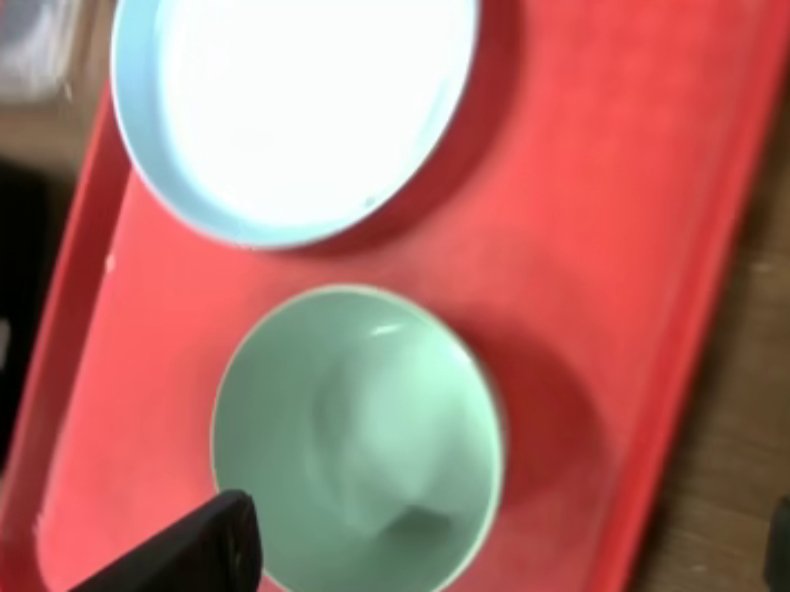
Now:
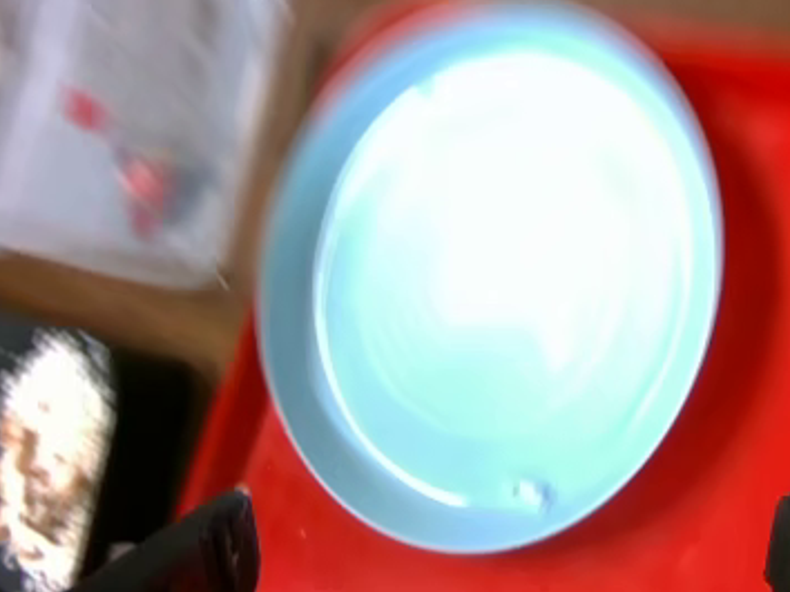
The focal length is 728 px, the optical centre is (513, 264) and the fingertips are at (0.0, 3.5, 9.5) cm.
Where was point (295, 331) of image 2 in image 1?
[146, 113]
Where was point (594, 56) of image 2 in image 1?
out of view
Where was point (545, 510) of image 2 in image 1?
[365, 208]
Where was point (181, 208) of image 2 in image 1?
[18, 26]
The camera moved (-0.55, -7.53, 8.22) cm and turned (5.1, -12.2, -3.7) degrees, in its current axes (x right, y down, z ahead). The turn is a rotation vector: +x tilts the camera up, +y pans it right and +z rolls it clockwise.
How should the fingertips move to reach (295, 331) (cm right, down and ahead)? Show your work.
Same point in image 1: (146, 113)
Lens distortion: small
Corrected for the turn = (146, 113) rotated by (-5.1, 12.2, 3.7) degrees = (335, 172)
Parallax in y = 172 − 331 = -159 px
Pixels from centre = 172 − 264 = -92 px
Depth = (focal length × move down − pixels from centre × move ahead) ÷ parallax = (728 × (-7.53) − (-92) × 8.22) ÷ (-159) = (-5481.84 − (-756.24)) ÷ (-159) = -4725.6 ÷ (-159) = 29.7 cm
Right of the camera = (x − centre x) × depth ÷ focal length = (295 − 513) × 29.7 ÷ 728 = -8.9 cm
Down from the camera = (y − centre y) × depth ÷ focal length = (331 − 264) × 29.7 ÷ 728 = 2.7 cm
Offset = (right, down, depth) − fingertips = (-8.9, 2.7, 29.7) − (0.0, 3.5, 9.5) = (-8.9, -0.8, 20.2) cm
Would closing now pinch that exact spot? no
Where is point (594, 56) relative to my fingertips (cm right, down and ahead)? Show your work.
Same point in image 1: out of view, so can't triangulate
Depth ≈ 23.3 cm
Right of the camera = (x − centre x) × depth ÷ focal length = (594 − 513) × 23.3 ÷ 728 = 2.6 cm
Down from the camera = (y − centre y) × depth ÷ focal length = (56 − 264) × 23.3 ÷ 728 = -6.7 cm
Offset = (right, down, depth) − fingertips = (2.6, -6.7, 23.3) − (0.0, 3.5, 9.5) = (2.6, -10.2, 13.8) cm
Would closing now pinch that exact spot? no
